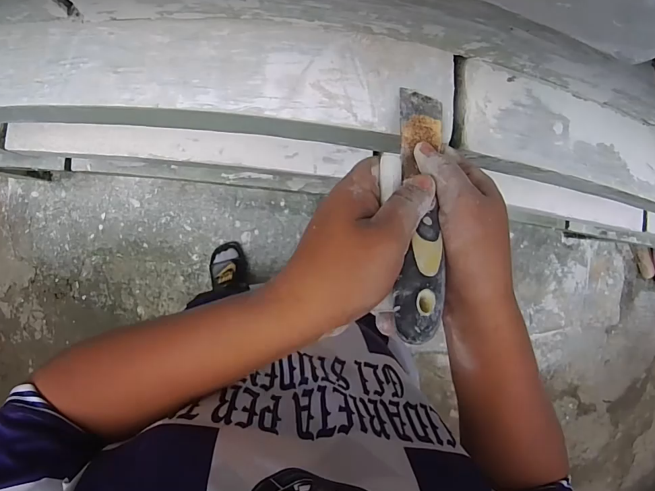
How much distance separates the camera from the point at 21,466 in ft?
0.605

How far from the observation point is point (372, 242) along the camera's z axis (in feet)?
0.755

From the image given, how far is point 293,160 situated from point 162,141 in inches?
7.62

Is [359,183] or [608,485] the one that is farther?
[608,485]

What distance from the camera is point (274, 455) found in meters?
0.217

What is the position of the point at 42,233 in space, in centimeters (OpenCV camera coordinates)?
(-104.9, -3.9, 127.2)

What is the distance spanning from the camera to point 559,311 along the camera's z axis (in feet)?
5.142

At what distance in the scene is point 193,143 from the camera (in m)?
0.559

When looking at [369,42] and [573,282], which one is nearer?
[369,42]

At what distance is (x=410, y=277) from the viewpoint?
0.786 feet

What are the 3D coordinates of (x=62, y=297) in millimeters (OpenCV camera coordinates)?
(-987, 203, 1319)

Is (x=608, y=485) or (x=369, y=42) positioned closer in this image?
(x=369, y=42)

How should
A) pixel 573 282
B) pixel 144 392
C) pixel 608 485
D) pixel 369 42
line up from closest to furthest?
pixel 144 392 → pixel 369 42 → pixel 573 282 → pixel 608 485

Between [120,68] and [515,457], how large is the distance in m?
0.445

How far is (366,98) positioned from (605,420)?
2399 mm

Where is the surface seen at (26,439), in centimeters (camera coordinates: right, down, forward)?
(-19.8, 13.6, 20.3)

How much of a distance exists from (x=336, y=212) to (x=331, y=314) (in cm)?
6.0

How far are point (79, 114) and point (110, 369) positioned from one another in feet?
0.816

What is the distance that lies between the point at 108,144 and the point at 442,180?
0.503m

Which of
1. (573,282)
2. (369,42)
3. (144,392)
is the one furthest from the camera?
(573,282)

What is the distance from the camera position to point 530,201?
0.641m

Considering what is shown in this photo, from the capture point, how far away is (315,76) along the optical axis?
30.5 centimetres

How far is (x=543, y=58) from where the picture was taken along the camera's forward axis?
0.285 metres
